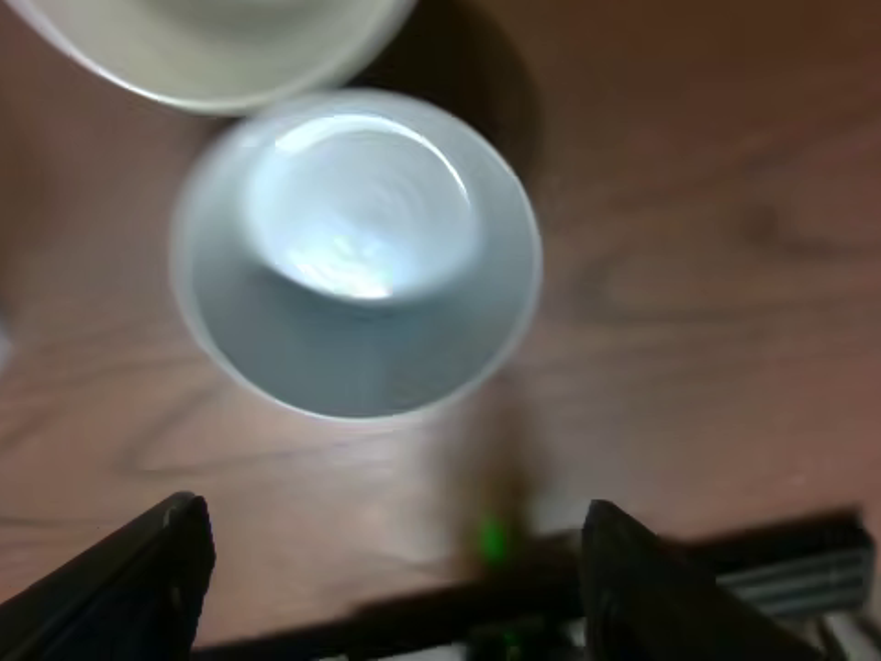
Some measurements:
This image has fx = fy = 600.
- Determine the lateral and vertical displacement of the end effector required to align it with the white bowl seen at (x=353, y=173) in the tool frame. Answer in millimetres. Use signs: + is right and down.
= [-14, -31]
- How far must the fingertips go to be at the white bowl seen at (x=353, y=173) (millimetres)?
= 158
